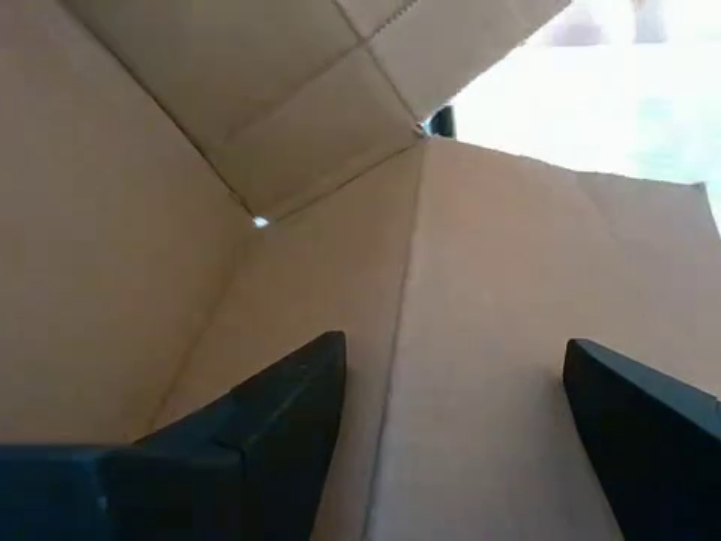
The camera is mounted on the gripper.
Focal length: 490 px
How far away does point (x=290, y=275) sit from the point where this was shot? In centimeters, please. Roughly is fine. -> 16 cm
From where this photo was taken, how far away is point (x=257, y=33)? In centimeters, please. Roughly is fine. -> 17 cm
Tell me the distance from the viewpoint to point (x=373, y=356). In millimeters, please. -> 108 mm
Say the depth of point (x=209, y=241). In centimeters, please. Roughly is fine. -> 19 cm
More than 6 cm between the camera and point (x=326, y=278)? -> Yes
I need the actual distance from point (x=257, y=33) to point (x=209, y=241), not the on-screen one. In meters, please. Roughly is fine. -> 0.08 m
